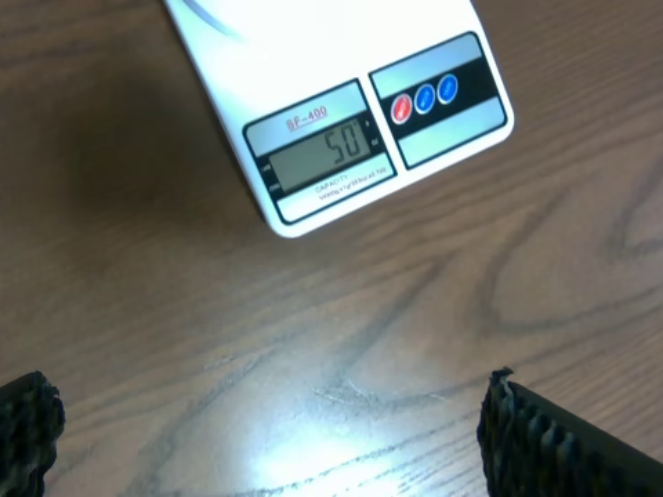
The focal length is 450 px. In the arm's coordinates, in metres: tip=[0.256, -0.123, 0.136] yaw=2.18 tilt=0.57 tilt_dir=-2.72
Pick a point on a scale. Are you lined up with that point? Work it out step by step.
Scale: pixel (355, 84)
Spot straight below the gripper: (240, 339)
Gap right in the image ≈ 0.056 m
Gap up in the image ≈ 0.133 m
Image right, in the arm's axes = (cos(yaw), sin(yaw)) = (cos(2.18), sin(2.18)) = (-0.572, 0.820)
Image up, in the arm's axes = (-sin(yaw), cos(yaw)) = (-0.820, -0.572)
Move = gap right × image right + gap up × image up = 0.056 × (-0.572, 0.820) + 0.133 × (-0.820, -0.572) = (-0.141, -0.030) m
Goal = tip + move = (0.256, -0.123) + (-0.141, -0.030) = (0.115, -0.153) m
Distance to move = √((-0.141)² + (-0.030)²) = 0.144 m
Lined up (within 0.02 m)? 0.144 ≥ 0.02, so no
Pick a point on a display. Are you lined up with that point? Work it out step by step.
Display: pixel (333, 149)
Spot straight below the gripper: (240, 339)
Gap right in the image ≈ 0.046 m
Gap up in the image ≈ 0.099 m
Image right, in the arm's axes = (cos(yaw), sin(yaw)) = (cos(2.18), sin(2.18)) = (-0.572, 0.820)
Image up, in the arm's axes = (-sin(yaw), cos(yaw)) = (-0.820, -0.572)
Move = gap right × image right + gap up × image up = 0.046 × (-0.572, 0.820) + 0.099 × (-0.820, -0.572) = (-0.107, -0.019) m
Goal = tip + move = (0.256, -0.123) + (-0.107, -0.019) = (0.149, -0.142) m
Distance to move = √((-0.107)² + (-0.019)²) = 0.109 m
Lined up (within 0.02 m)? 0.109 ≥ 0.02, so no
